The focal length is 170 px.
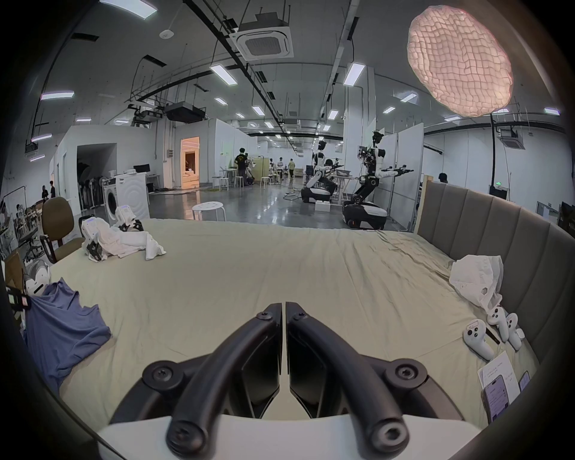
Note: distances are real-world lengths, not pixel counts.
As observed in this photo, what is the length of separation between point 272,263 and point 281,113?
7.917 metres

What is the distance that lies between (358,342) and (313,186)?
13.430 ft

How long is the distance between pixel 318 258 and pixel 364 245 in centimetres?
26.9

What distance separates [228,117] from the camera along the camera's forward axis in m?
6.099

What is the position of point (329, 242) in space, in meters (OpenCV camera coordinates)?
(0.185, 0.055, 0.749)

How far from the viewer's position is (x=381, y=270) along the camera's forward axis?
53.2 centimetres

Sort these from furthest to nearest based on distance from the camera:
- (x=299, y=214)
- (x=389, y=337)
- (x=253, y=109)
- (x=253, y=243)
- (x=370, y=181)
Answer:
(x=253, y=109)
(x=299, y=214)
(x=370, y=181)
(x=253, y=243)
(x=389, y=337)

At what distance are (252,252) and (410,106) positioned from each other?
8265mm

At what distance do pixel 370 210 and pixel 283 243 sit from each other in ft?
6.744

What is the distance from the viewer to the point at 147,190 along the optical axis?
200.4 centimetres

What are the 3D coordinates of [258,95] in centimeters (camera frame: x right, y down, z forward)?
(-120.5, -540.8, 538.7)

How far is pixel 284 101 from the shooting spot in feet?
19.794

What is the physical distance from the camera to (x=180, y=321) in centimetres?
29.5

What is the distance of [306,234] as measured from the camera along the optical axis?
2.711 feet

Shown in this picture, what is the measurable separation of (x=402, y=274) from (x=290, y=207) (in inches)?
125.78

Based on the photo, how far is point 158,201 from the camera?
410.5 centimetres

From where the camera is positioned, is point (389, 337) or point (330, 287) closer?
point (389, 337)

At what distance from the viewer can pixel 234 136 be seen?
20.984 ft

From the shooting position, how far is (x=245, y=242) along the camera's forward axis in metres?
0.716

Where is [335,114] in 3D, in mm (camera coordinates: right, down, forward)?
(1841, -4528, 5472)

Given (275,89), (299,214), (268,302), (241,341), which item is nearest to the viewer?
(241,341)

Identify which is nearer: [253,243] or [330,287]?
[330,287]

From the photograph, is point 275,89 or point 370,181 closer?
point 370,181
